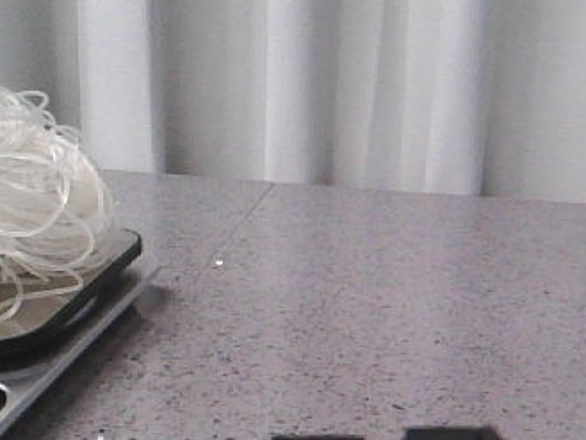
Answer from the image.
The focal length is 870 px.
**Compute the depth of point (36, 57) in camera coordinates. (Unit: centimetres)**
Point (36, 57) sits about 78.4 cm away.

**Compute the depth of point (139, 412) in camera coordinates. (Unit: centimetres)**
Point (139, 412) sits about 35.7 cm away.

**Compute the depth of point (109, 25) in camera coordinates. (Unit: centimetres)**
Point (109, 25) sits about 73.8 cm away.

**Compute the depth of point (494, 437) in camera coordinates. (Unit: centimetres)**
Point (494, 437) sits about 10.2 cm away.

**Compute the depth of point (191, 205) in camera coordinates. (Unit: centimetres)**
Point (191, 205) sits about 66.4 cm away.

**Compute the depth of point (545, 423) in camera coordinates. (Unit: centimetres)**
Point (545, 423) sits about 35.2 cm away.

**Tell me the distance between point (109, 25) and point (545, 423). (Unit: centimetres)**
Looks like 52.0 cm.

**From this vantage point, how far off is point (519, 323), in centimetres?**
45.4 cm, roughly.

